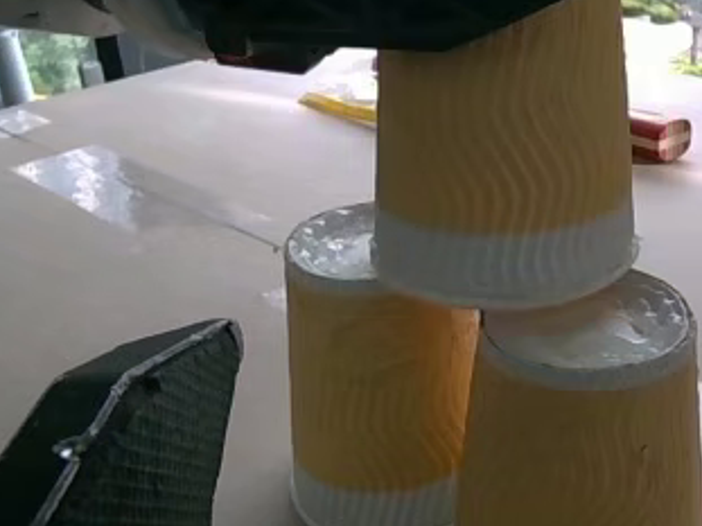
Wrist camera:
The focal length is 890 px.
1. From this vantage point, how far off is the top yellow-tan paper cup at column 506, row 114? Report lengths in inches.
It's 7 in away.
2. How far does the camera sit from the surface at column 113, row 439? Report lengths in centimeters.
It's 8 cm away.
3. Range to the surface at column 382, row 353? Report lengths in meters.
Maybe 0.25 m.
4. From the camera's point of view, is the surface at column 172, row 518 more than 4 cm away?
Yes
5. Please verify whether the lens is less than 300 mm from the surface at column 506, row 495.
Yes
